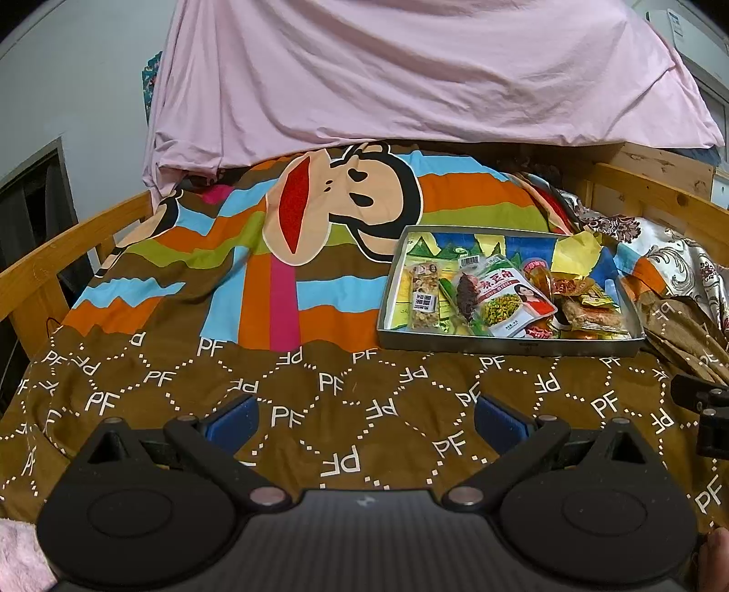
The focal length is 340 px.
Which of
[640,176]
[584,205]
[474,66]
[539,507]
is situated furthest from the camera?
[584,205]

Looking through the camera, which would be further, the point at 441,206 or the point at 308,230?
the point at 441,206

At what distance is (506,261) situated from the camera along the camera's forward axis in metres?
0.47

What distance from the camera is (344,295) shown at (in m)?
0.48

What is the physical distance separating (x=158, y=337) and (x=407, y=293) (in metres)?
0.35

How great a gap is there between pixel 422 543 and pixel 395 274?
468mm

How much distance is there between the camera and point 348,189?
599mm

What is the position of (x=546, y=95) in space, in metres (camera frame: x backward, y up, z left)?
(-0.551, 0.489, -0.399)

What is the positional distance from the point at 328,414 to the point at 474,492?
0.866ft

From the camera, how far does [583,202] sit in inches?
28.17

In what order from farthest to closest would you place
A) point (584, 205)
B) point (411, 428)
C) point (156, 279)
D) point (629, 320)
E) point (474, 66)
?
point (584, 205), point (474, 66), point (156, 279), point (629, 320), point (411, 428)

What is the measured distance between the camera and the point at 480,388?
1.091 ft

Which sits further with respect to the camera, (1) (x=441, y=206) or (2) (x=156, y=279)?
(1) (x=441, y=206)

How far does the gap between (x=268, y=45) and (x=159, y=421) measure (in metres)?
0.92

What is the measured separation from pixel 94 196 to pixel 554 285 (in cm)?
149.3

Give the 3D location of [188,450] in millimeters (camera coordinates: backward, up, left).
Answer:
(-73, -35, 46)

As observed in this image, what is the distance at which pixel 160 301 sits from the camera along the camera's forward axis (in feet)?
1.24

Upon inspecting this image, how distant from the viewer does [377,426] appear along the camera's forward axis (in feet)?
0.95

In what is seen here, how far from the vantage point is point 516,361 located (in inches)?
14.29

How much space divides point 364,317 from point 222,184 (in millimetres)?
585

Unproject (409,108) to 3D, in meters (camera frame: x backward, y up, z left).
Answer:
(-0.649, 0.465, -0.095)

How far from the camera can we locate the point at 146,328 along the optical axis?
13.35 inches

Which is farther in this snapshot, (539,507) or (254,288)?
(254,288)
